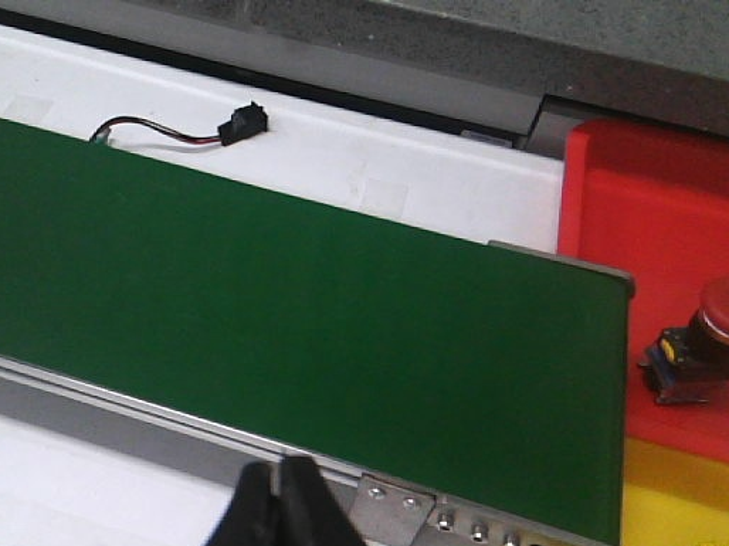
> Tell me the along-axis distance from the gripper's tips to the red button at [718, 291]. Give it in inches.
9.5 in
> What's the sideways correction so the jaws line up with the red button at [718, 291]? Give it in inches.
Right: 8.7 in
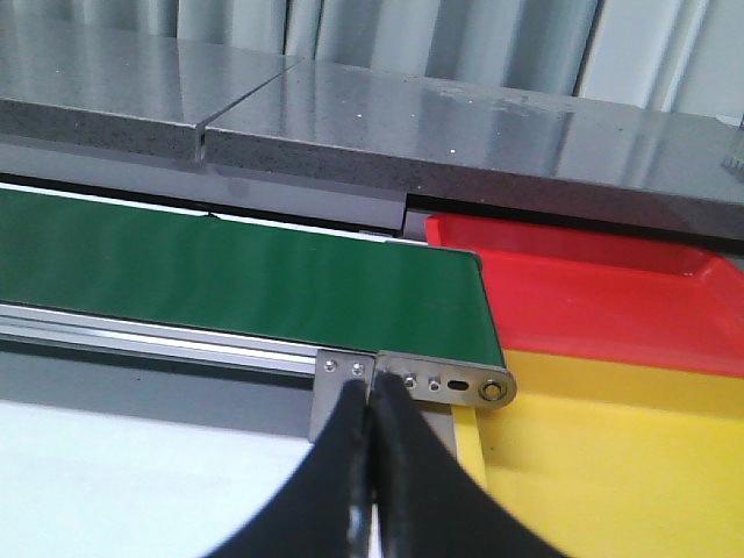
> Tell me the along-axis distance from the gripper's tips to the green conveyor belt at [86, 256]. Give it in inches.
10.1 in
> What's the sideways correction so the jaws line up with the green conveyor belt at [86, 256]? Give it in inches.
Left: 7.4 in
